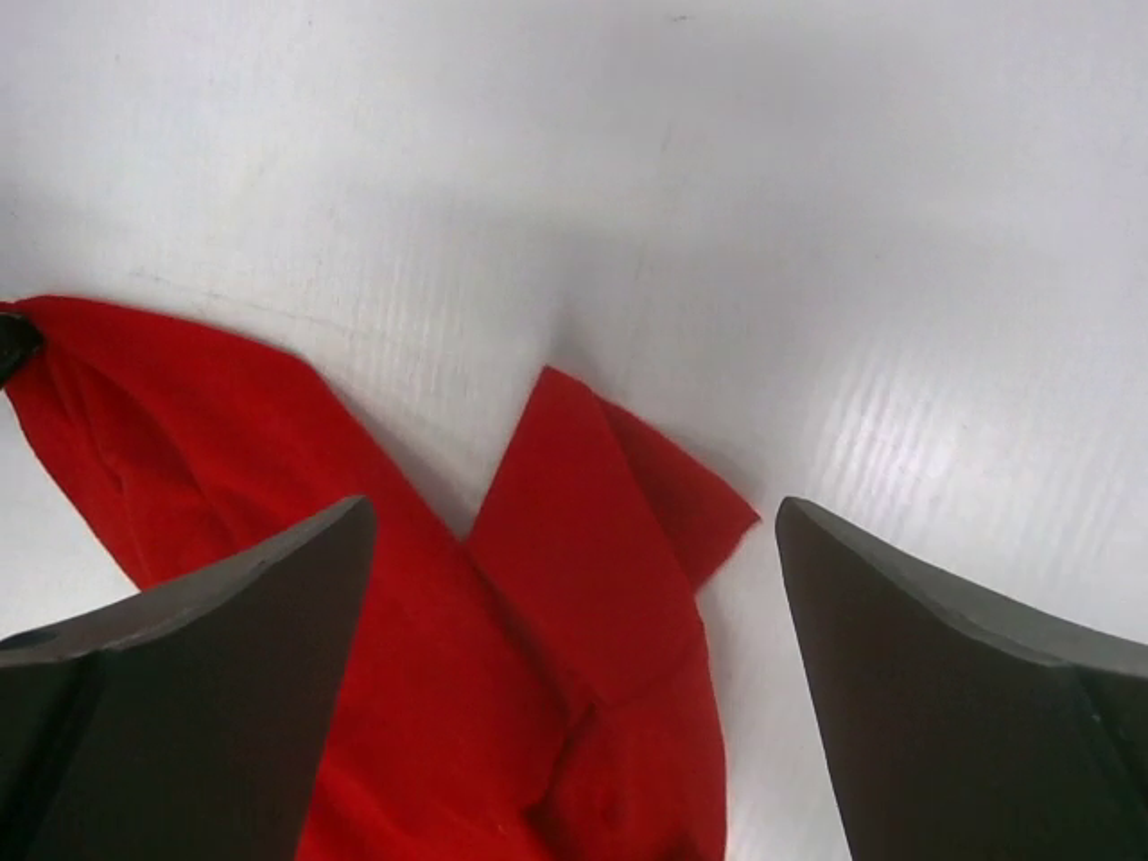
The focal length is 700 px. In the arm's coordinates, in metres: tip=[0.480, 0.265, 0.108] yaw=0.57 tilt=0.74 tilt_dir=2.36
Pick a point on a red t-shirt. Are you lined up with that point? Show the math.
Red t-shirt: at (592, 540)
Going straight down, the gripper lands at: (619, 457)
Gap right in the picture ~ -0.007 m
Gap up in the picture ~ -0.026 m
Picture right, in the arm's axes = (cos(yaw), sin(yaw)) = (cos(0.57), sin(0.57)) = (0.842, 0.540)
Picture up, in the arm's axes = (-sin(yaw), cos(yaw)) = (-0.540, 0.842)
Move = gap right * picture right + gap up * picture up = -0.007 * (0.842, 0.540) + (-0.026) * (-0.540, 0.842) = (0.008, -0.026) m
New position = tip + move = (0.480, 0.265) + (0.008, -0.026) = (0.488, 0.239) m
Length of the move = sqrt(0.008**2 + (-0.026)**2) = 0.027 m
Lined up (within 0.02 m)? 0.027 >= 0.02, so no
